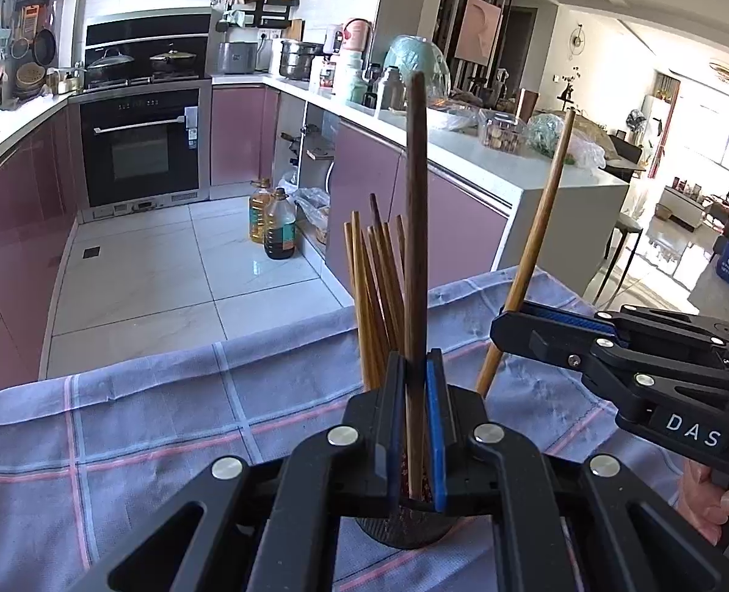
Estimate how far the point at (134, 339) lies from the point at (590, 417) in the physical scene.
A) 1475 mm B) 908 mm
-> A
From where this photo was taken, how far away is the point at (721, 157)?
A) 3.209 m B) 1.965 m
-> A
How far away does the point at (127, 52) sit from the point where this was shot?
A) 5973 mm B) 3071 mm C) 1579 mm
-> C
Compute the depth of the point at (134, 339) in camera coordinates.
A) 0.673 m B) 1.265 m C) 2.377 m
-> B
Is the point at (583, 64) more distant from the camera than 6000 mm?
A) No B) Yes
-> A
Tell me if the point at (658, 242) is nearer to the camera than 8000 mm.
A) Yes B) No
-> A
